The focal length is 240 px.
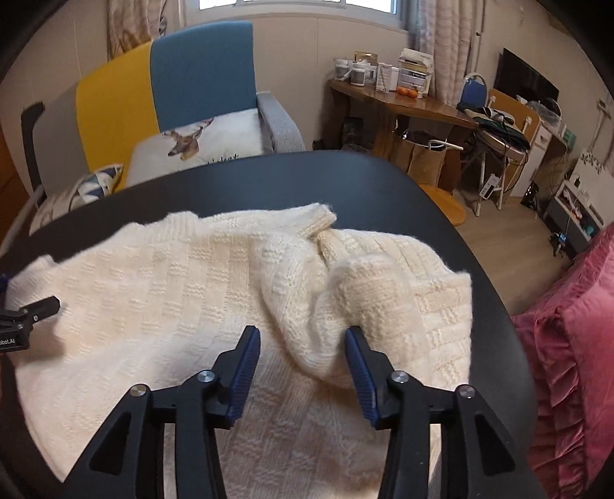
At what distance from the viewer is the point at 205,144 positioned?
1.957 feet

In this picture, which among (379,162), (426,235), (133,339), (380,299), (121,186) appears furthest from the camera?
(121,186)

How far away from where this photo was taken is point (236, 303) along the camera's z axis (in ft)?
0.570

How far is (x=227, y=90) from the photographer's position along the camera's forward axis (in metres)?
0.667

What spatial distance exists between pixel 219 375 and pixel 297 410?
77 millimetres

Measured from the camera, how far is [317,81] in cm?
94.7

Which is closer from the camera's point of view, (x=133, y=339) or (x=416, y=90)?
(x=133, y=339)

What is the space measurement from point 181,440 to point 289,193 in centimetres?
31.7

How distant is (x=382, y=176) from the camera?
362mm

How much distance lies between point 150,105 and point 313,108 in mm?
819

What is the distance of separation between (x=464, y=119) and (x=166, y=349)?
113.9 cm

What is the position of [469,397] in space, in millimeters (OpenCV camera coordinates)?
(61, 48, 60)

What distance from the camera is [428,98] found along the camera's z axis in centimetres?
81.2

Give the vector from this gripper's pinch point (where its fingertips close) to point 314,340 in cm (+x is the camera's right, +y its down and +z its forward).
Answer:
(0.6, 0.6, 0.1)

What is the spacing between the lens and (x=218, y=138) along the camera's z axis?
23.95 inches

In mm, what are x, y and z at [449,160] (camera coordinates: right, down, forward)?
(663, -473, 839)

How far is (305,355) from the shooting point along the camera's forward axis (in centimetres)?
13.1

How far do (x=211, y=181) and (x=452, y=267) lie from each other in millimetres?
376

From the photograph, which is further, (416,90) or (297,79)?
(297,79)

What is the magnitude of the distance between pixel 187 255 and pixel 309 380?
0.141 m

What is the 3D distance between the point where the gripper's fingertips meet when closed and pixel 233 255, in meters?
0.092

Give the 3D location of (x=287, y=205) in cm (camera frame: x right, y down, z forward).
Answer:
(-2.1, -7.9, 30.7)

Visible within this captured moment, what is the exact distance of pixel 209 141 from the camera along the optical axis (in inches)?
23.68

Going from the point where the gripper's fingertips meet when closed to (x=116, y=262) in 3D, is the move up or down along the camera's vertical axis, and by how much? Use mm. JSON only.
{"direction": "up", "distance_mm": 39}

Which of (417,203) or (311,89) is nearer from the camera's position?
(417,203)

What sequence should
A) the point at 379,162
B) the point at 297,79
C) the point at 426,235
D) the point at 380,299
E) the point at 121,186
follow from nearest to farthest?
the point at 380,299 → the point at 426,235 → the point at 379,162 → the point at 121,186 → the point at 297,79

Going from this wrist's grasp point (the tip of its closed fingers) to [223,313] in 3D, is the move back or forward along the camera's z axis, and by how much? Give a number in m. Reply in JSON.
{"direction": "forward", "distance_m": 0.041}
